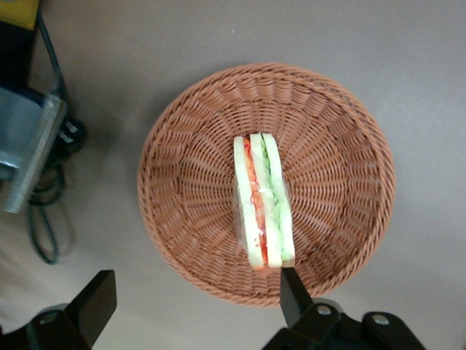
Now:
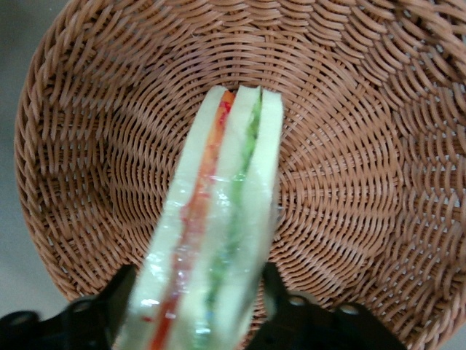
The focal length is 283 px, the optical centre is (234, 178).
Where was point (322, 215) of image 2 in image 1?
[306, 190]
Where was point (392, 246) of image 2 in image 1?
[349, 197]
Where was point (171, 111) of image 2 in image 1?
[212, 154]
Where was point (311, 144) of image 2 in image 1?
[290, 154]
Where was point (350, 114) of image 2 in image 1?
[306, 134]
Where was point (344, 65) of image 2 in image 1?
[296, 111]
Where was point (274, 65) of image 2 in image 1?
[261, 119]
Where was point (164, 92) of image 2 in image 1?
[206, 145]
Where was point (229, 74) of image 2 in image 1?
[240, 129]
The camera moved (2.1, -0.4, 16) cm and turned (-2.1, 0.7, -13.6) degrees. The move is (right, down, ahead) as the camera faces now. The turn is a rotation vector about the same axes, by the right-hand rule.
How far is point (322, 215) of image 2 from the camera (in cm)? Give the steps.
In image 1: (306, 190)
Lens distortion: small
Corrected for the turn = (306, 190) rotated by (2.1, -0.7, 13.6) degrees = (299, 196)
Parallax in x = 299 − 322 = -23 px
Pixels from centre = 299 − 234 = 65 px
Depth = (focal length × move right − pixels from centre × move ahead) / parallax = (283 × 2.1 − 65 × 16) / (-23) = (594.3 − 1040) / (-23) = -445.7 / (-23) = 19.4 cm
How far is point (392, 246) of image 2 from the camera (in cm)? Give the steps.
In image 1: (349, 197)
Lens distortion: small
Corrected for the turn = (349, 197) rotated by (2.1, -0.7, 13.6) degrees = (338, 212)
Parallax in x = 338 − 392 = -54 px
Pixels from centre = 338 − 234 = 104 px
Depth = (focal length × move right − pixels from centre × move ahead) / parallax = (283 × 2.1 − 104 × 16) / (-54) = (594.3 − 1664) / (-54) = -1069.7 / (-54) = 19.8 cm
